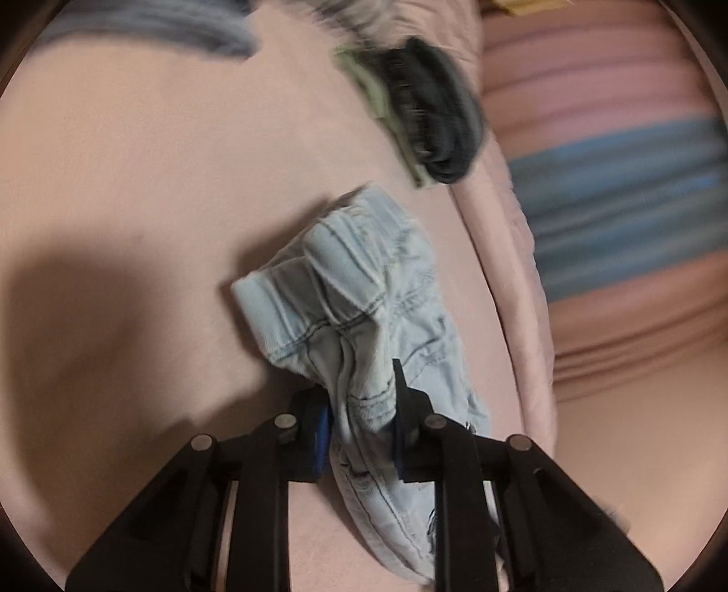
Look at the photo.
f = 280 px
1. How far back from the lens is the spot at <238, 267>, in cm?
12.9 cm, roughly.
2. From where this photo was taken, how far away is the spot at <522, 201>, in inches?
About 41.1 in.
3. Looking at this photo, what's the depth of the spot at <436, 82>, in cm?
25.3 cm.
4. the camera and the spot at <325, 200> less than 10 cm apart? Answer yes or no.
No
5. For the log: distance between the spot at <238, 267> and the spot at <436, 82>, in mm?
I'd say 310 mm.
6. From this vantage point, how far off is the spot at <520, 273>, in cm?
It's about 48.7 cm away.
